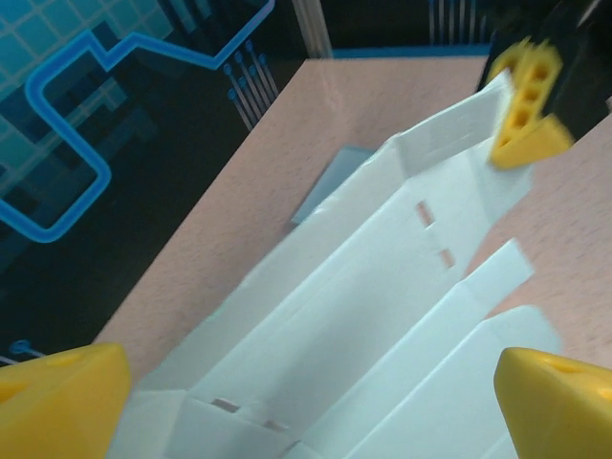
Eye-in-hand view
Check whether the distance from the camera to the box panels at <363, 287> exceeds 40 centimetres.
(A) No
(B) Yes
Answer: (A)
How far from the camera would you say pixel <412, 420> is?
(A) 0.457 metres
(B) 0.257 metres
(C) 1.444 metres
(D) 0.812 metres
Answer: (B)
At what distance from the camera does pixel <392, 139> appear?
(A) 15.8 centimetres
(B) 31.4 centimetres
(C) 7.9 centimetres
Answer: (A)
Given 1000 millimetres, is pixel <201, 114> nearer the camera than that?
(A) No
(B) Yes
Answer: (B)
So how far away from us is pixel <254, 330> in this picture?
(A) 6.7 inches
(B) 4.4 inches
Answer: (A)
